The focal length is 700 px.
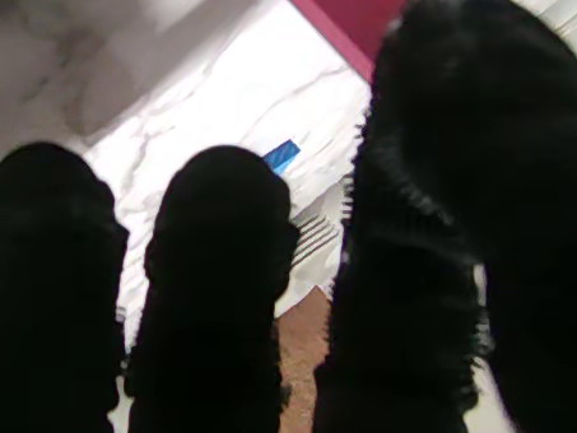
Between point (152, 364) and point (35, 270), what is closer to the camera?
point (35, 270)

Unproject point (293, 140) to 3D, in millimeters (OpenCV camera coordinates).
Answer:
(1, -32, 292)

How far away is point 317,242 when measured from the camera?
2.387 feet

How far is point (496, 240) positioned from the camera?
69 millimetres

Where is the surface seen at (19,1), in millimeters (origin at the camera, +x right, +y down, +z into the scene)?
(-31, -25, 75)

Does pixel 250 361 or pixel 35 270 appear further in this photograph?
pixel 250 361

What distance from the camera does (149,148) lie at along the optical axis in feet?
0.528

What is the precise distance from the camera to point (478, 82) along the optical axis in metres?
0.074

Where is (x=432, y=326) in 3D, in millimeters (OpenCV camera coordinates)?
(23, 18, 122)

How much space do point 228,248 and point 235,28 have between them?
0.047m

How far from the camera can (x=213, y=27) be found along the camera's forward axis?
126 mm

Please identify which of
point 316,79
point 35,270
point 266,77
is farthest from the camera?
point 316,79

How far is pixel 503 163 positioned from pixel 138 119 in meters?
0.087

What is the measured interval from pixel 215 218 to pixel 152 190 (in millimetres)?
85

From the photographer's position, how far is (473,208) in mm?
71

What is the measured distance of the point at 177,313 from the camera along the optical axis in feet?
0.384

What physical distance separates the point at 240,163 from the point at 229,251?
15mm

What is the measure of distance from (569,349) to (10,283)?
6.5 cm

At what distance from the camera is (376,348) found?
12.2 cm

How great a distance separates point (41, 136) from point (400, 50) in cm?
6.1

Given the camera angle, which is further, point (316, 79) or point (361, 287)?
point (316, 79)

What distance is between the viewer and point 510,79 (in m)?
0.074

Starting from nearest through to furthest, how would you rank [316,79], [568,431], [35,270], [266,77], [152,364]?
[568,431], [35,270], [152,364], [266,77], [316,79]
